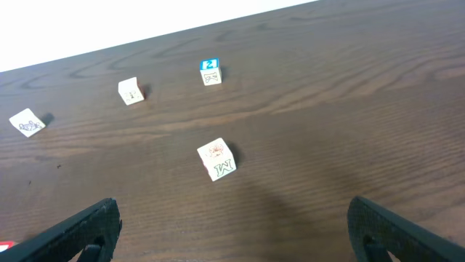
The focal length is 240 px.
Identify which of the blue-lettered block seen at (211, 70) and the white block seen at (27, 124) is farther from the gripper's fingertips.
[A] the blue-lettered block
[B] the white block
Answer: B
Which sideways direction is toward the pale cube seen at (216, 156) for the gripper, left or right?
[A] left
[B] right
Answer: A
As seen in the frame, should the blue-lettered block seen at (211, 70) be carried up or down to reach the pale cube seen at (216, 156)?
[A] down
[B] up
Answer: A
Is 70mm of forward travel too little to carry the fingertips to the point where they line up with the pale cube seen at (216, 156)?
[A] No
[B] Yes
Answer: B
